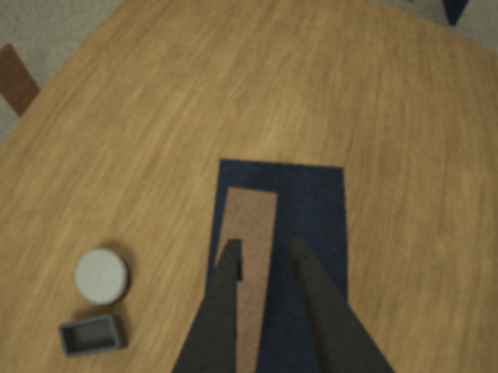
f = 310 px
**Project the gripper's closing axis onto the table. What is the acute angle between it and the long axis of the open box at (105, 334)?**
Around 19 deg

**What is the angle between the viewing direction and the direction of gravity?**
Around 24 deg

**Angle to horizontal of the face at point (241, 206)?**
Around 0 deg

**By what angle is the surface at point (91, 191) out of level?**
Around 0 deg

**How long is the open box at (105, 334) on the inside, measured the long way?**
Around 8.1 cm

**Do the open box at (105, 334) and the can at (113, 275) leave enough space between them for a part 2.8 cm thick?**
No

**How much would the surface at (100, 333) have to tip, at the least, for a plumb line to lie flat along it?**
Around 90 deg

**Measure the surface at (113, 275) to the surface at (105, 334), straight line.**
Around 9.6 cm

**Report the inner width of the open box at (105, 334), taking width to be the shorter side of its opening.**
Around 4.0 cm

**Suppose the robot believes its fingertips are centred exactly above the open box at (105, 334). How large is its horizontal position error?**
Around 23.3 cm

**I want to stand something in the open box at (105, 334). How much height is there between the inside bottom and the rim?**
Around 3.1 cm

